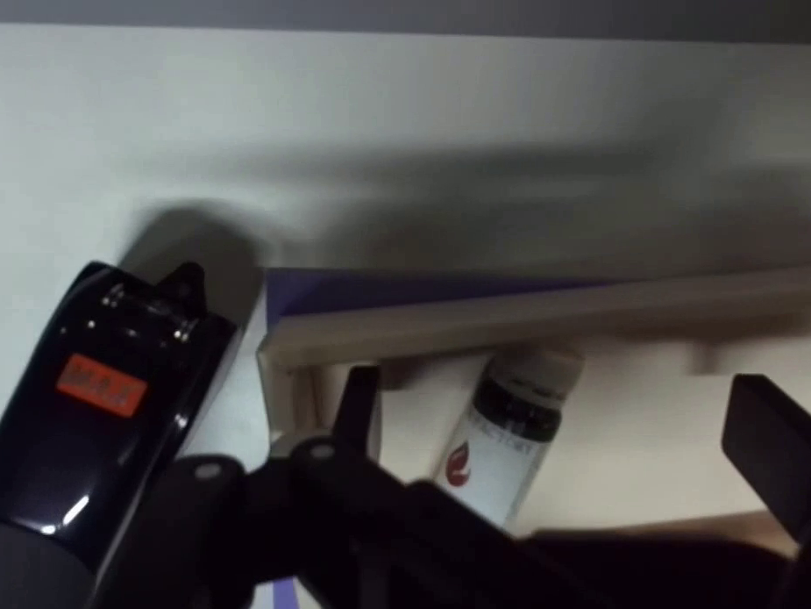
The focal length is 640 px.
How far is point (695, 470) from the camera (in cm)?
19.7
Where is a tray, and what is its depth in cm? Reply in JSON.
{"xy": [468, 326], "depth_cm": 15.7}
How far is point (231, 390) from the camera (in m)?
0.18
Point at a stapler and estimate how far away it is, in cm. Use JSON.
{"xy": [91, 440], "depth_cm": 12.6}
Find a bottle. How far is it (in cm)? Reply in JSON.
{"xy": [494, 462], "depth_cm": 16.3}
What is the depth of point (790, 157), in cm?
17.3
